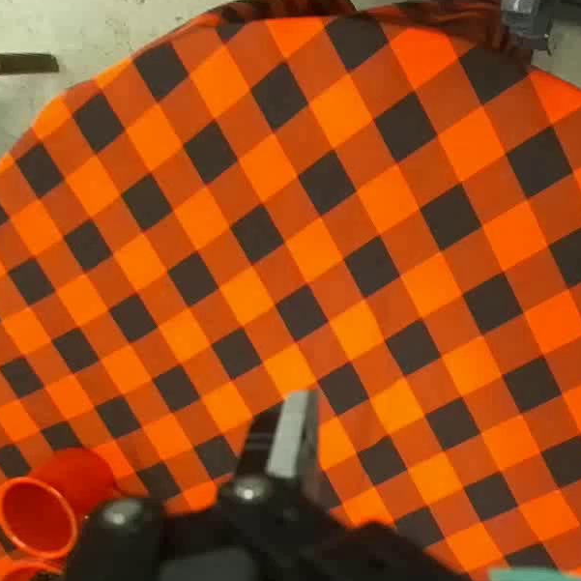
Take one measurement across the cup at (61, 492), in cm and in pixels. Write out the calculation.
Physical span ≈ 12.1 cm
Endpoints: (13, 541), (98, 456)
Apparent span = √((98 − 13)² + (541 − 456)²) = 120 px
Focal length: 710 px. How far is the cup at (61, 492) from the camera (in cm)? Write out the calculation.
Distance from the camera = focal length × physical span ÷ apparent span = 710 × 12.1 ÷ 120 = 71.6 cm
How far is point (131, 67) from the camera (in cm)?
60.1
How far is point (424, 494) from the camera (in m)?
0.680
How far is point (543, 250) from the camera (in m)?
0.572
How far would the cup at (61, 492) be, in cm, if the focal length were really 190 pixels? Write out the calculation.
Distance from the camera = focal length × physical span ÷ apparent span = 190 × 12.1 ÷ 120 = 19.2 cm
